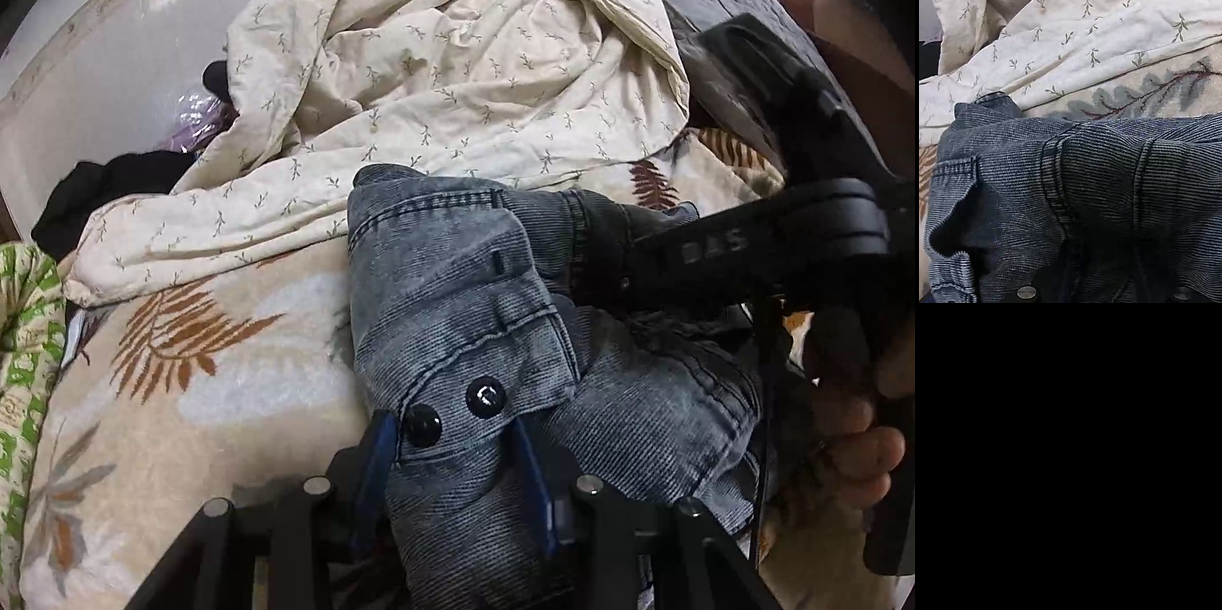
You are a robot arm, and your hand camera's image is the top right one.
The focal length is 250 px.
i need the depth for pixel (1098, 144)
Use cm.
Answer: 9.3 cm
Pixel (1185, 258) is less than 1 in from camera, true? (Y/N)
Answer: N
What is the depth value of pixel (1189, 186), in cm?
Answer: 7.7 cm
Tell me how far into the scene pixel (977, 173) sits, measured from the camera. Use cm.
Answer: 11.2 cm
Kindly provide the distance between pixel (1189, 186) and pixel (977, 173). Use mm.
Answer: 91 mm
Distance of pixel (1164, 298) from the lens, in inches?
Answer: 2.5 in
